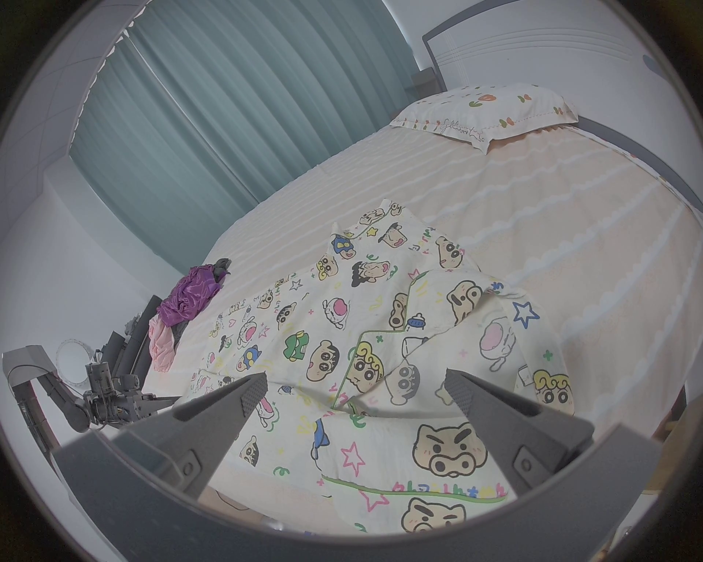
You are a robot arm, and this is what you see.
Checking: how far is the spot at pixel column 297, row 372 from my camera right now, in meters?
It's roughly 0.225 m from the lens.
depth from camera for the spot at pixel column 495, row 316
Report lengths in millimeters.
Looks like 156 mm.
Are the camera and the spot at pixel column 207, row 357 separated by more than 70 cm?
No.
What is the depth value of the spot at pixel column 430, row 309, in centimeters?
About 19.1 cm.
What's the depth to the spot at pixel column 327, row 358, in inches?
Looks like 8.5 in.
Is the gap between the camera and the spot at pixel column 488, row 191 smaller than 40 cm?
Yes.
